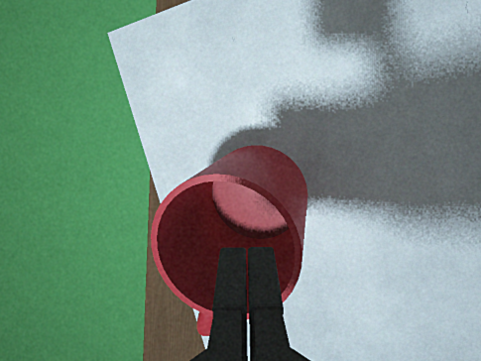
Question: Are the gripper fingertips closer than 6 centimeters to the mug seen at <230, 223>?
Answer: Nope.

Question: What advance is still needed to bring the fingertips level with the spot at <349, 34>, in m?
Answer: Approximately 0.105 meters.

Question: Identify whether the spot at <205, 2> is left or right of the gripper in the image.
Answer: Left.

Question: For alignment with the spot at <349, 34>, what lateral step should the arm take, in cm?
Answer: Right 6.2 centimeters.

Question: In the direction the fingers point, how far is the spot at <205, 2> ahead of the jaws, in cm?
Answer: Approximately 12.7 centimeters.

